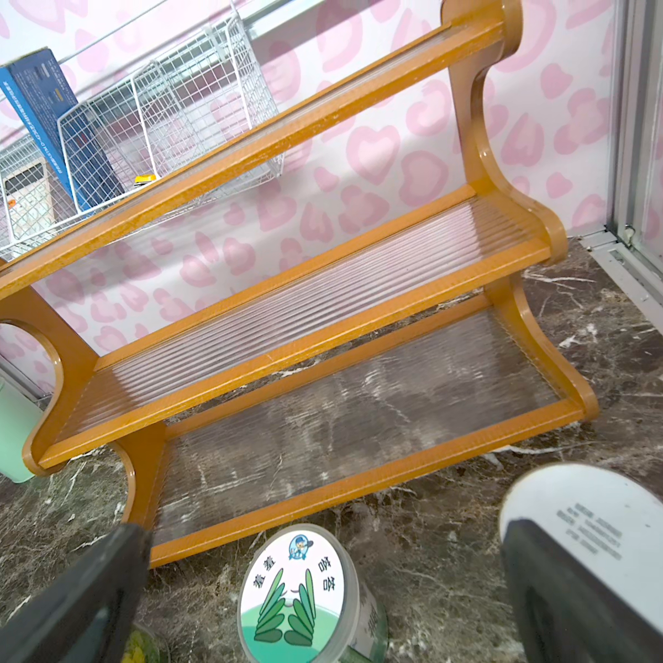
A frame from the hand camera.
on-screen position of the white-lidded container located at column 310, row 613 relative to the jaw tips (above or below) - below
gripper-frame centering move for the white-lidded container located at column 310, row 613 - left: 7 mm; down: 167 mm
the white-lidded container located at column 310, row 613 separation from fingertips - 182 mm
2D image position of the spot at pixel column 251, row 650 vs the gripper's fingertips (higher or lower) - lower
